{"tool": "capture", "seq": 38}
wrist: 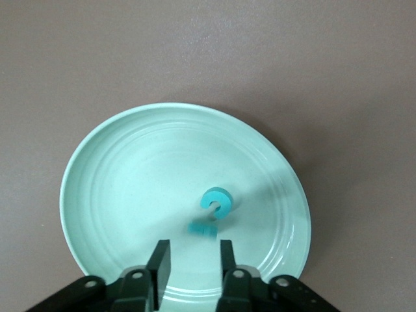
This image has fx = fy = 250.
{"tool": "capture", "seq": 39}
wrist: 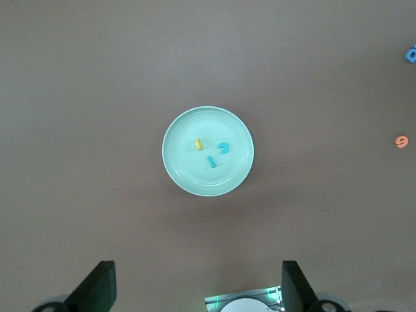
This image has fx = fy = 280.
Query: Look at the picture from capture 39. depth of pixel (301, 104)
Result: 60.3 centimetres
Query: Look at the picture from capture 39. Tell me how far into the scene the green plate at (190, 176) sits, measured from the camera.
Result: 64.0 centimetres
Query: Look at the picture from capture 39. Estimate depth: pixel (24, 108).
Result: 63.4 centimetres
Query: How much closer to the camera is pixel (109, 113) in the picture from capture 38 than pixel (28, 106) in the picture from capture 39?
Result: 43.0 centimetres
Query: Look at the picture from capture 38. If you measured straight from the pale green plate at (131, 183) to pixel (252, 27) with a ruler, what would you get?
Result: 15.2 centimetres
